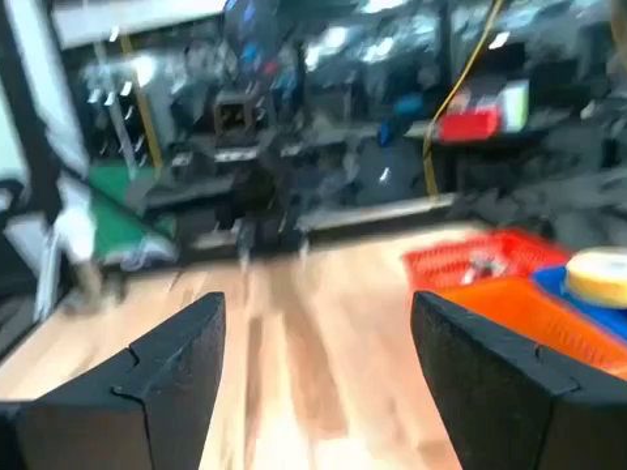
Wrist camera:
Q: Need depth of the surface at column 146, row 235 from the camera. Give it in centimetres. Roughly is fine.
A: Roughly 75 centimetres from the viewpoint.
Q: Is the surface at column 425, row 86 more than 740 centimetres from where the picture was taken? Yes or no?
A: No.
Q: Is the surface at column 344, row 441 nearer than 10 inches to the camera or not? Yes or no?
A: No.
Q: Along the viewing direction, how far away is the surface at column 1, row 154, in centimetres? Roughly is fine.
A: 234 centimetres or so.
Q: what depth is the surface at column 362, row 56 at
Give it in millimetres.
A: I'd estimate 3481 millimetres.
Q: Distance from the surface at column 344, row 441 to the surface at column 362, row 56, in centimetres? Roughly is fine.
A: Somewhere around 356 centimetres.
